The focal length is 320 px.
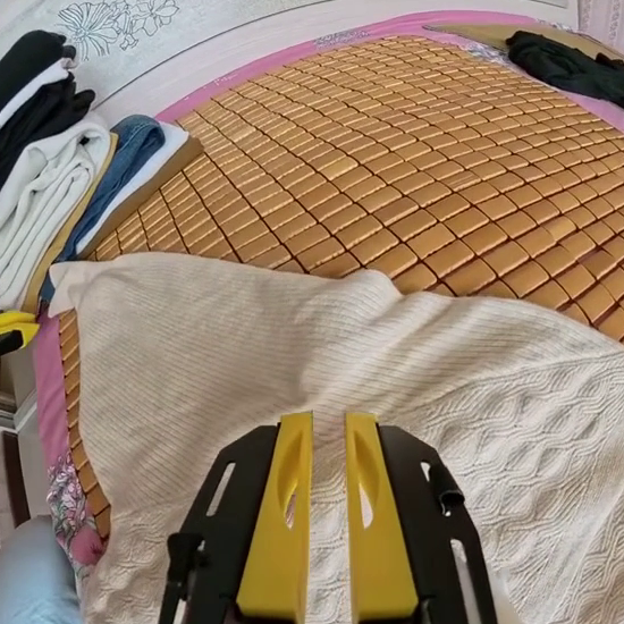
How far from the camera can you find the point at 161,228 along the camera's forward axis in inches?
15.06

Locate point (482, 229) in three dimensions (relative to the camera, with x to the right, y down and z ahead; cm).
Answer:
(14.7, -8.1, 26.3)

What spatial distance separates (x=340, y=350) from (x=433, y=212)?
167mm

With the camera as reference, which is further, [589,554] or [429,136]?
[429,136]

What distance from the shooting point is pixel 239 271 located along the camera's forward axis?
0.291 meters

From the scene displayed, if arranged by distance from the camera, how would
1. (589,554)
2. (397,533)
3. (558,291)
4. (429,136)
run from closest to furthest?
1. (397,533)
2. (589,554)
3. (558,291)
4. (429,136)

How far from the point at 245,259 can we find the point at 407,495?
0.892ft

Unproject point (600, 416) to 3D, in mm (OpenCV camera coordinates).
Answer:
(200, 54, 156)

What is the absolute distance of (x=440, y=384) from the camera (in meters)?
0.191

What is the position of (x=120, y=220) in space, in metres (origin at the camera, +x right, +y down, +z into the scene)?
(-0.271, -0.149, 0.425)

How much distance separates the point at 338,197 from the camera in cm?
32.3

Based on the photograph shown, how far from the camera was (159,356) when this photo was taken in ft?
0.894

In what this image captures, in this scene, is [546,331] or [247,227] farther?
[247,227]

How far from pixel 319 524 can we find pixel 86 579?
249 millimetres

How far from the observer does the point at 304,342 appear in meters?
0.227

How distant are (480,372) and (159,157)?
0.473m

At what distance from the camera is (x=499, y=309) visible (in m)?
0.205

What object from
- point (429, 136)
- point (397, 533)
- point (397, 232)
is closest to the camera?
point (397, 533)

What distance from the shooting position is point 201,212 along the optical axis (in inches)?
14.66

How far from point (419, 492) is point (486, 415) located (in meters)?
0.132

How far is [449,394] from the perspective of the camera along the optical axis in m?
0.186

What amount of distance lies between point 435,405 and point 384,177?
0.243m

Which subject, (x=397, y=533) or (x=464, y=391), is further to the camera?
(x=464, y=391)
